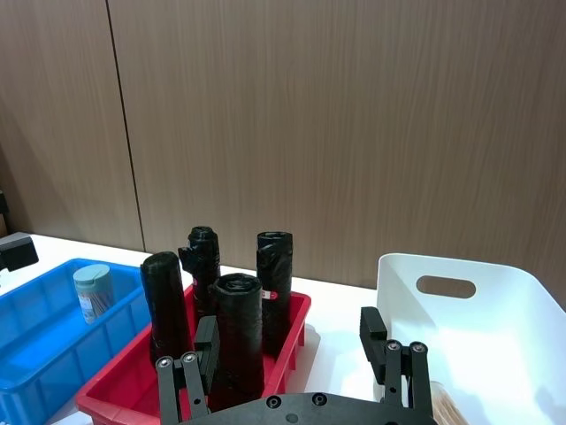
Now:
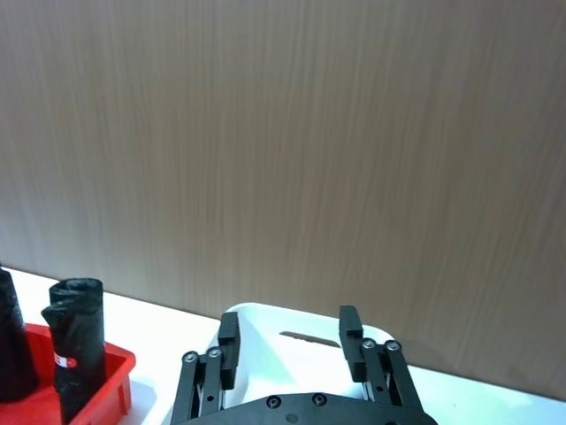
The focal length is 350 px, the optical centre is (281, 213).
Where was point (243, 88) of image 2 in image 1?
[378, 84]
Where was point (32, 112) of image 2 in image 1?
[191, 119]
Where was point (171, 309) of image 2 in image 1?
[298, 279]
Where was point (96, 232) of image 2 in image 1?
[236, 215]
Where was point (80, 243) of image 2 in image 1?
[220, 227]
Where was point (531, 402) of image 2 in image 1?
out of view
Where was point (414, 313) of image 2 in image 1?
[527, 263]
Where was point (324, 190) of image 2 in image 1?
[445, 162]
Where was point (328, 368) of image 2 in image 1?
[462, 306]
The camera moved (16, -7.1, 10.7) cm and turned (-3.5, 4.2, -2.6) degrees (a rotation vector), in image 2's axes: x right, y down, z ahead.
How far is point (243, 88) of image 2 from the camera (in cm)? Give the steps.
In image 1: (378, 84)
Lens distortion: small
Corrected for the turn = (378, 84) rotated by (3.5, -4.2, 2.6) degrees = (359, 66)
Disparity in x = 359 − 243 = 116 px
Pixels from centre = 359 − 281 = 78 px
Depth = (focal length × move right − pixels from centre × move ahead) ÷ disparity = (350 × 16 − 78 × 10.7) ÷ 116 = (5600 − 834.6) ÷ 116 = 4765.4 ÷ 116 = 41.1 cm
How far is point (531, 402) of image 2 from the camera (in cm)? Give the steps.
In image 1: out of view, so can't triangulate
Depth by eye ≈ 43.2 cm
